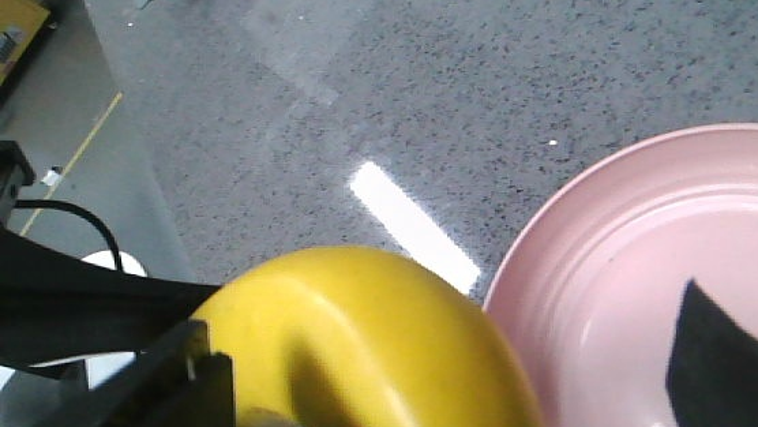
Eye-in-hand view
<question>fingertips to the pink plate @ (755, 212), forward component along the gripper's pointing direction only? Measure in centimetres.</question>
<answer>15.2 cm</answer>
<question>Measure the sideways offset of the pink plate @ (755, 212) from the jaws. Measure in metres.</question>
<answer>0.125 m right</answer>
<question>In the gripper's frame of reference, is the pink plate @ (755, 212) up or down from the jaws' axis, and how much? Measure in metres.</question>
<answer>0.036 m down</answer>
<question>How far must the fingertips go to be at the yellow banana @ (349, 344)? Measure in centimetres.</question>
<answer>1.8 cm</answer>
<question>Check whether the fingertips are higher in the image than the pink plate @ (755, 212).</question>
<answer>no</answer>
